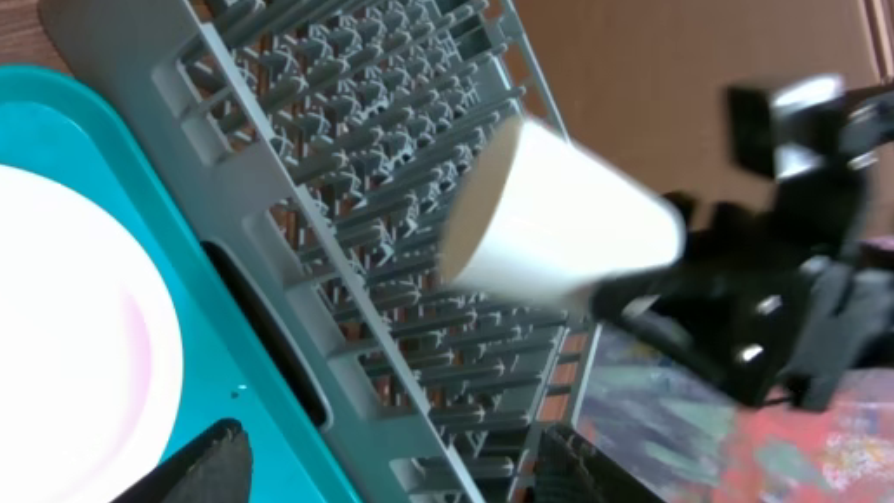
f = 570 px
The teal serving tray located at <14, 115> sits 29.5 cm from the camera.
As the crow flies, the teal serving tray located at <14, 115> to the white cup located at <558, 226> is 28.2 cm.
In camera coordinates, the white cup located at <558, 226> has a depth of 21.9 cm.
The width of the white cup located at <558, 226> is 7.4 cm.
